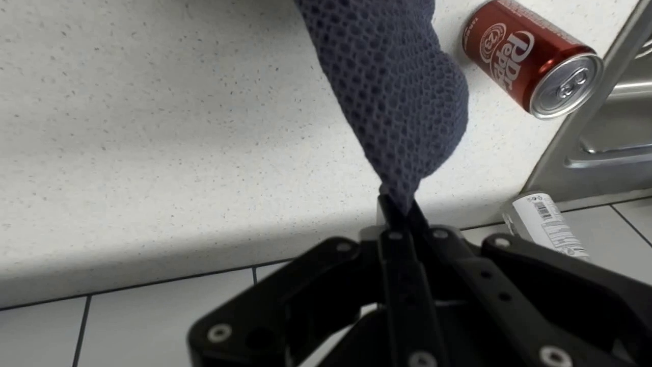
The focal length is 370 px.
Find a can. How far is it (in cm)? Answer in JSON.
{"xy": [544, 67], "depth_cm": 25.5}
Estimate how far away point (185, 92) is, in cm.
30.9
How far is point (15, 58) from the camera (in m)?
0.26
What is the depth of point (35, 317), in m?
0.44
